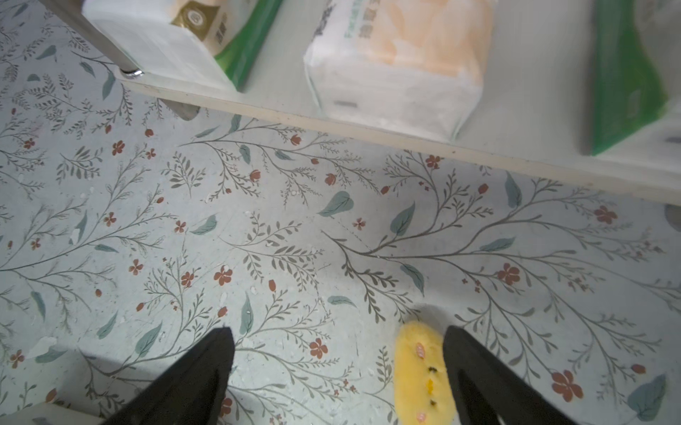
what depth is the spot at pixel (125,368) at
Answer: about 8.4 inches
In this image, which is closer: the spot at pixel (204,68) or the spot at pixel (95,163)?
Answer: the spot at pixel (204,68)
Estimate the camera's range to the spot at pixel (272,128).
Answer: about 10.0 inches
Estimate depth: the spot at pixel (198,58).
Answer: about 6.2 inches
